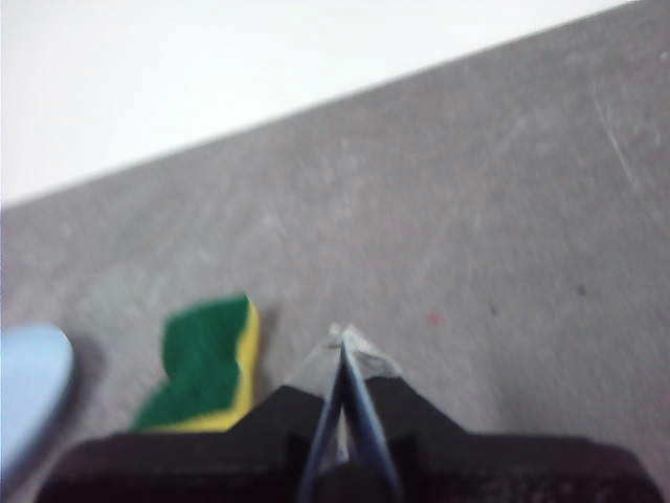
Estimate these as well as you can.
Looking through the camera, the spot at x=546, y=260 is about 31 cm away.
The camera is separated from the spot at x=241, y=349 by 32 cm.
The image puts the spot at x=506, y=122 at a depth of 49 cm.
Of the spot at x=270, y=196 and the spot at x=95, y=155, the more distant from the viewpoint is the spot at x=95, y=155.
The depth at the spot at x=429, y=161 is 48 cm.
The direct distance between the spot at x=270, y=196 and the spot at x=506, y=122 works out to 27 cm.
